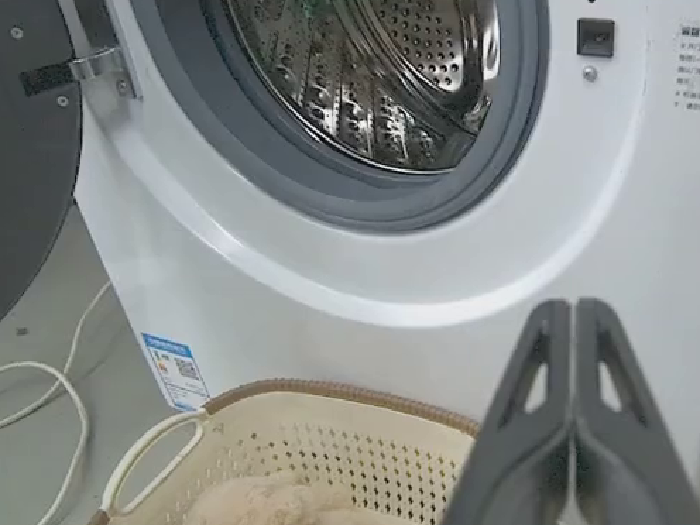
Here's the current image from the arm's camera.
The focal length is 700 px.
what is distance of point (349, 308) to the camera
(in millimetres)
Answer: 619 mm
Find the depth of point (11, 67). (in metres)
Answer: 0.583 m
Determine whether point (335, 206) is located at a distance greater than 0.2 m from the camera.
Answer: yes
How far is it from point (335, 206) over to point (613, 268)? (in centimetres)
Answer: 24.2 cm
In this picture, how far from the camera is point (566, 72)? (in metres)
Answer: 0.409 m
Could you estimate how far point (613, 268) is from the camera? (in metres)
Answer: 0.436 m
